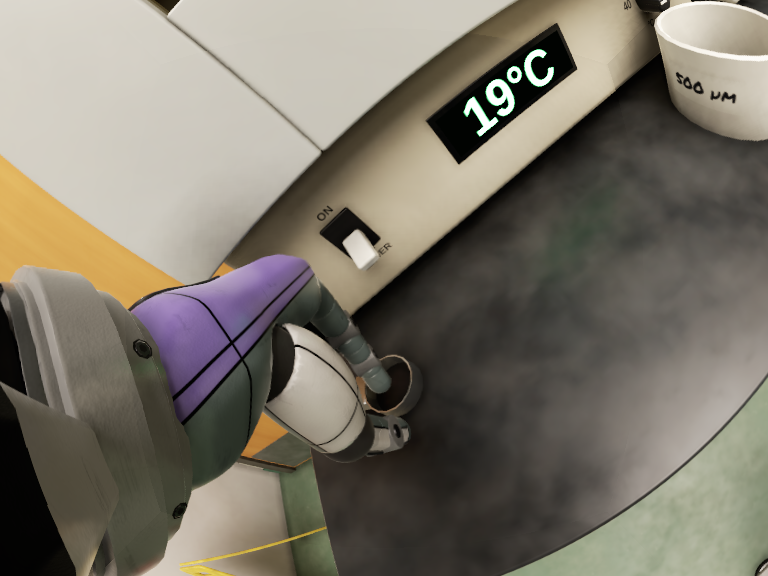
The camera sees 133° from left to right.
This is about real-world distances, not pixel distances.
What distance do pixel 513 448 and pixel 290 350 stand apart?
0.121m

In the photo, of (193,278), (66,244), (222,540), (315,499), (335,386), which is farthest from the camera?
(315,499)

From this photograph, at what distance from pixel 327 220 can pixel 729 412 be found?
0.237 metres

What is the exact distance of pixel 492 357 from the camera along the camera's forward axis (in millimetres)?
175

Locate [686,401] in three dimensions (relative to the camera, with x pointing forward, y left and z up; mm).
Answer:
(95, -132, -50)

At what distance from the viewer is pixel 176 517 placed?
0.041 m

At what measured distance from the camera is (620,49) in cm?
15.9

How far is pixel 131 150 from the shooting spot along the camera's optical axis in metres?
0.105

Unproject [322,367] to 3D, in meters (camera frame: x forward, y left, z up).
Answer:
(0.091, 0.017, -0.023)

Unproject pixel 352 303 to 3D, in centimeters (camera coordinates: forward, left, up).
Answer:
(24.5, 2.3, -1.2)

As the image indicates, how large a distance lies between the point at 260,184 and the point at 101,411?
0.124m

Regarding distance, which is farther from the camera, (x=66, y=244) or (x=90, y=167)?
(x=66, y=244)

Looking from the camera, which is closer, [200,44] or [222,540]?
[200,44]

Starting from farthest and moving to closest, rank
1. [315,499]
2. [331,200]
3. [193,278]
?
1. [315,499]
2. [331,200]
3. [193,278]

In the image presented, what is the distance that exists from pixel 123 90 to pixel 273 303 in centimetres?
11.3

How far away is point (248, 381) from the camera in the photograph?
6.6cm

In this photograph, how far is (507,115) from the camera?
0.590ft

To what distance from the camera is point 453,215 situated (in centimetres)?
22.0

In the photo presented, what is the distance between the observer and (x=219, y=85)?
0.338 feet

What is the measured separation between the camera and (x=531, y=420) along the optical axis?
0.468ft

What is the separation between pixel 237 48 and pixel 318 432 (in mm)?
142

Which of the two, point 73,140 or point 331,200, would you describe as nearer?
point 73,140

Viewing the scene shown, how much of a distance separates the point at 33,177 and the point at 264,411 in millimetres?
161
